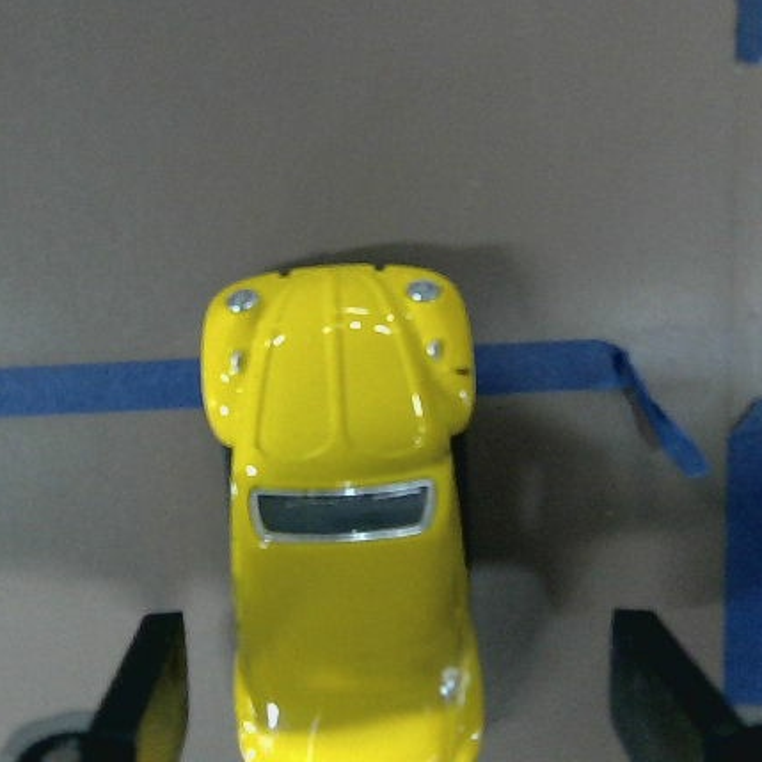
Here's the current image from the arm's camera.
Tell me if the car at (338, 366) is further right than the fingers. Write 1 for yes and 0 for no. 0
